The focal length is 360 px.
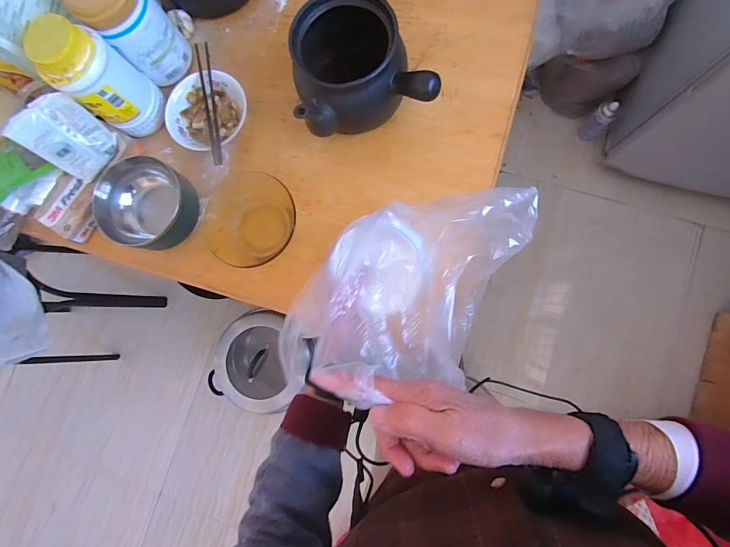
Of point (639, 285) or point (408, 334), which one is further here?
point (639, 285)

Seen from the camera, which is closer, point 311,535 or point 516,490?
point 516,490

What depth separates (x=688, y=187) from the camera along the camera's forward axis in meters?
1.265

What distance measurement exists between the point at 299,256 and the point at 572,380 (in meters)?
1.186

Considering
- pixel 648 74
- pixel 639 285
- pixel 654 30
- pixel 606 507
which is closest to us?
pixel 606 507

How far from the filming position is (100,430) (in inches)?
57.56

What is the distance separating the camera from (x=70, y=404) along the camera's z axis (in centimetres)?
149.8

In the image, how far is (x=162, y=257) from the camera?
0.694m

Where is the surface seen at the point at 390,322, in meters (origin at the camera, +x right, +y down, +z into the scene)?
(0.026, 0.049, 0.358)

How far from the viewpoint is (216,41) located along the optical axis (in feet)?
2.405

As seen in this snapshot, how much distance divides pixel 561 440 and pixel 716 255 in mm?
1556

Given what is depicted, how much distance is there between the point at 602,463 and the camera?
0.246 meters

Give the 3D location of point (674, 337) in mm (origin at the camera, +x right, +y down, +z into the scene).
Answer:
(1121, 231, 1289)

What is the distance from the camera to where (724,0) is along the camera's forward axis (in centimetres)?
98.0

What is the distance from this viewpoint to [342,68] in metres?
0.694

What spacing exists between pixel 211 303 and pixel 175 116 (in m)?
0.966

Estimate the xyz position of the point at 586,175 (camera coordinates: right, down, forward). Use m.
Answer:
(0.834, -0.369, 1.339)

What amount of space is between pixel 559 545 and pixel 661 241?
1.511 metres

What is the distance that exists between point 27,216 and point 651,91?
1.772m

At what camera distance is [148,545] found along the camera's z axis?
4.586 ft

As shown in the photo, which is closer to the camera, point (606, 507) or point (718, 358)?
point (606, 507)

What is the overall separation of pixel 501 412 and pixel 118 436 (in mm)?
1719

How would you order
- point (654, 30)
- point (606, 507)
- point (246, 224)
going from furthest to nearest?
point (654, 30), point (246, 224), point (606, 507)
